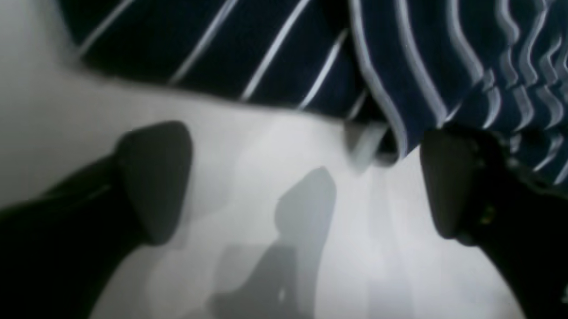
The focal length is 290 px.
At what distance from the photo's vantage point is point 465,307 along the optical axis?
0.617ft

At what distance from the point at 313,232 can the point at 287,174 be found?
0.108ft

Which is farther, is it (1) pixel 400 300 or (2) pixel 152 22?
(1) pixel 400 300

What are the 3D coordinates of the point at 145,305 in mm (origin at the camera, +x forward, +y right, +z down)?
(123, -55, 59)

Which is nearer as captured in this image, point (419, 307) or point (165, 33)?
point (165, 33)

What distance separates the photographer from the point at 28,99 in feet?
0.349

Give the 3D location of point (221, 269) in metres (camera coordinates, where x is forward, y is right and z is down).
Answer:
(0.134, -0.028, 0.049)

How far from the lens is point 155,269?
0.410 ft

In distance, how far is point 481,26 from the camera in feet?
0.492

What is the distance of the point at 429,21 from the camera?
14.7 centimetres

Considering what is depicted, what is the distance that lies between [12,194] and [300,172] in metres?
0.109

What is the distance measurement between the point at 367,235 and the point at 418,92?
0.083m

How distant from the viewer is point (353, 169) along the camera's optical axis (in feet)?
0.524

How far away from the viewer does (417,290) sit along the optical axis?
0.174 meters

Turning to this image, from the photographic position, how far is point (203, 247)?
0.132m

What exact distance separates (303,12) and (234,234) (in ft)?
0.365

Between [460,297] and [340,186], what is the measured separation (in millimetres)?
122

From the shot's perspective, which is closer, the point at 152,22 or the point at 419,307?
the point at 152,22

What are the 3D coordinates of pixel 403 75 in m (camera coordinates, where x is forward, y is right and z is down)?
(0.148, 0.063, -0.044)

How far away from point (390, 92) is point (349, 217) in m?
0.071

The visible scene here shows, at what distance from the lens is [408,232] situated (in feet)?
0.563
